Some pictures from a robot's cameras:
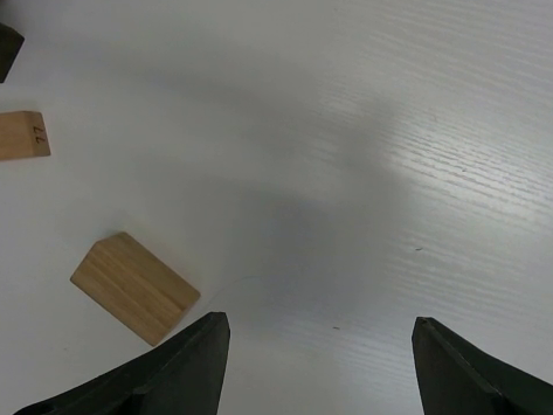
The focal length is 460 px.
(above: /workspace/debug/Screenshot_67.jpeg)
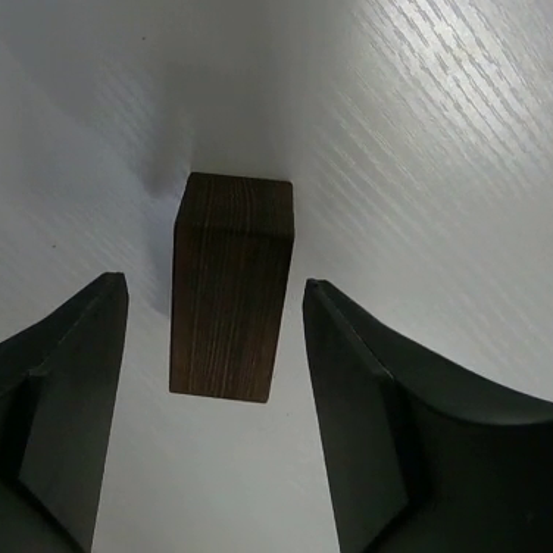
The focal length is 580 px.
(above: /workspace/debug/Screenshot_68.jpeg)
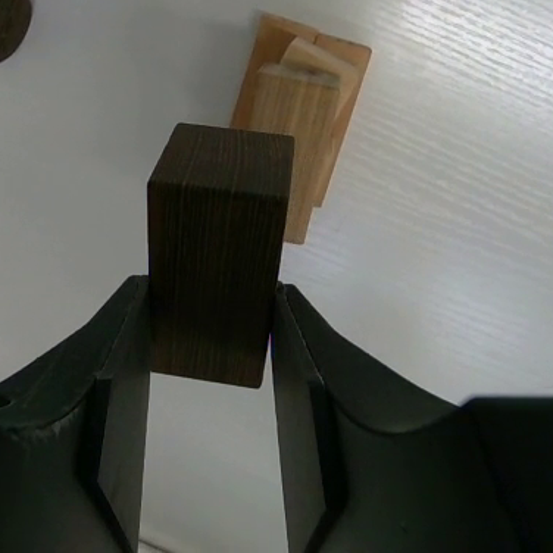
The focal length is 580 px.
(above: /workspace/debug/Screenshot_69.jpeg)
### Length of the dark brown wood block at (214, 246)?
Roughly 6.4 centimeters

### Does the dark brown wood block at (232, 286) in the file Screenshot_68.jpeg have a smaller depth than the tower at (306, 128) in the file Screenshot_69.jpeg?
Yes

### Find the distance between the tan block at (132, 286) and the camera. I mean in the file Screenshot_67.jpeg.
Roughly 24.7 centimeters

